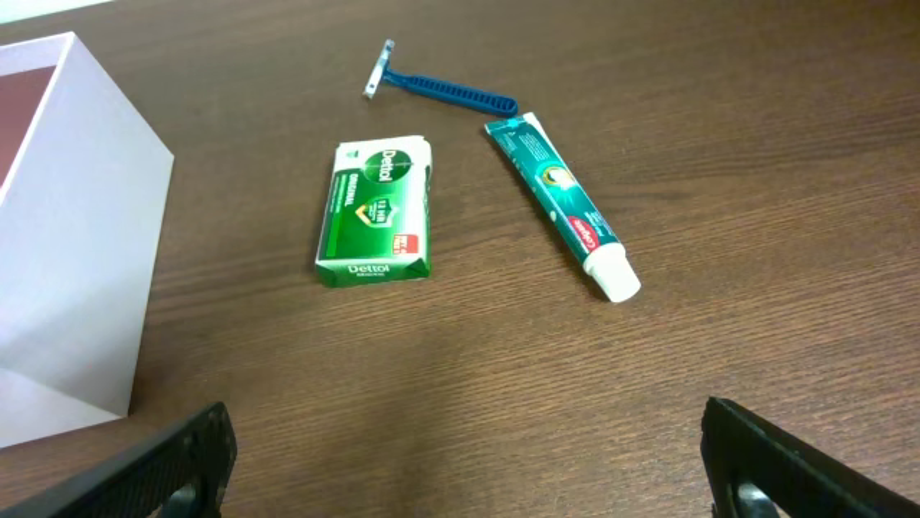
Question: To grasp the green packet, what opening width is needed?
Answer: 55 millimetres

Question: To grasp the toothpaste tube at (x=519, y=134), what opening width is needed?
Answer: 23 millimetres

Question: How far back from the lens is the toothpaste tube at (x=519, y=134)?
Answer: 293 millimetres

